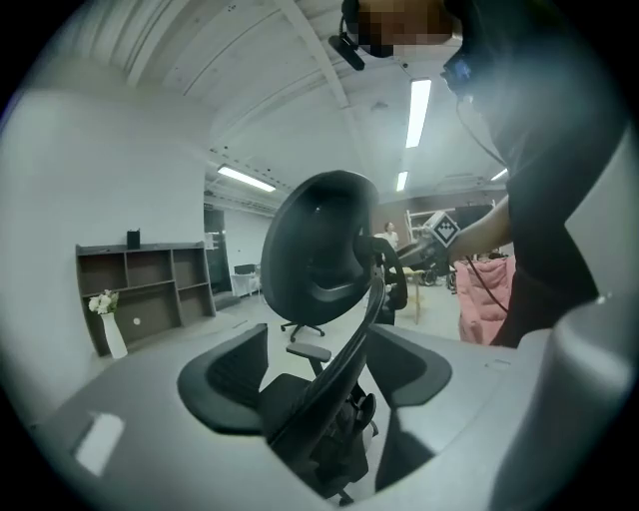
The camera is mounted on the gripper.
In terms of depth, which comes first from the camera: the surface at (326, 169) or the surface at (205, 296)?

The surface at (205, 296)

I'm trying to tell which is farther from the camera, the surface at (186, 197) or the surface at (293, 325).

The surface at (293, 325)

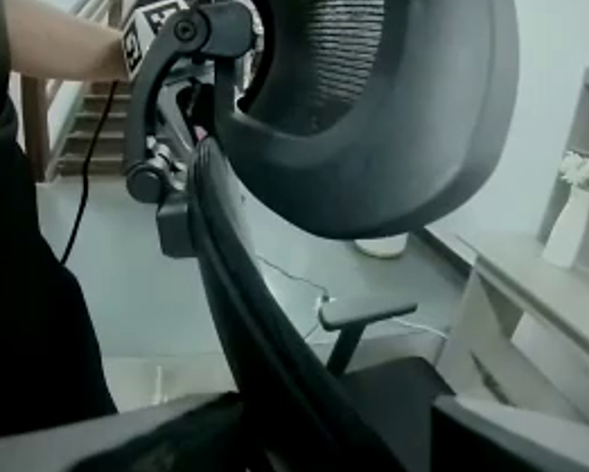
In terms of depth, which comes first from the camera: the surface at (445, 321) or the surface at (481, 299)?

The surface at (481, 299)

I'm trying to tell which is farther from the camera, the surface at (339, 281) or the surface at (102, 321).

The surface at (339, 281)

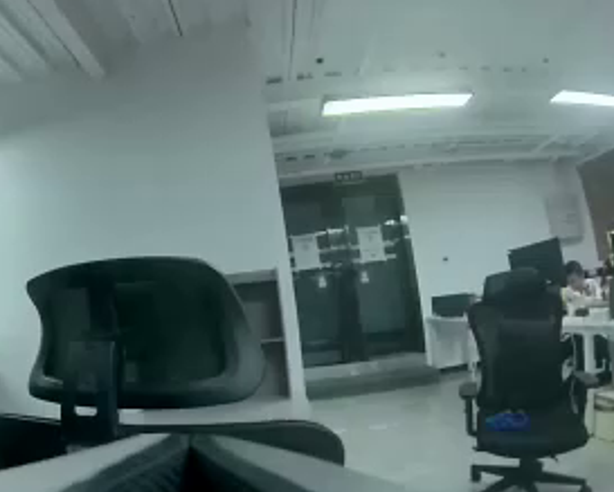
In terms of depth, which comes first from the camera: the surface at (441, 445) or the surface at (124, 169)?

The surface at (124, 169)

I'm trying to tell which is farther from the camera, the surface at (12, 174) or the surface at (318, 230).

The surface at (318, 230)

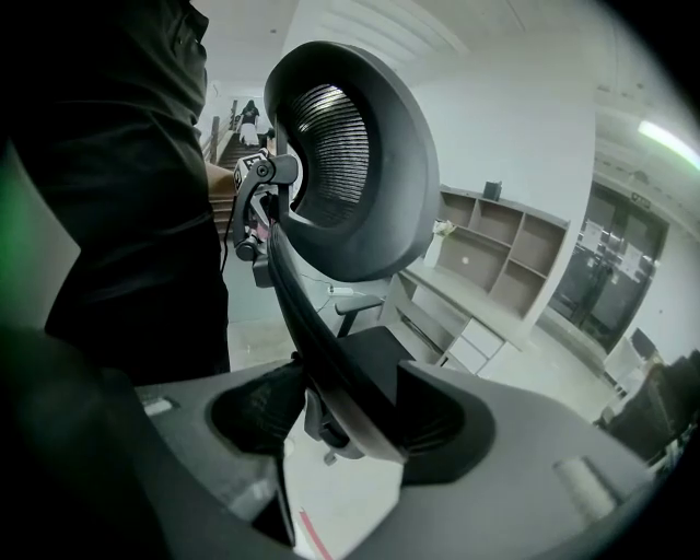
In terms of depth, which comes first from the camera: the surface at (430, 277) or the surface at (410, 308)?

The surface at (430, 277)

I'm trying to tell which is farther from the camera, the surface at (459, 357) or the surface at (415, 286).

The surface at (415, 286)

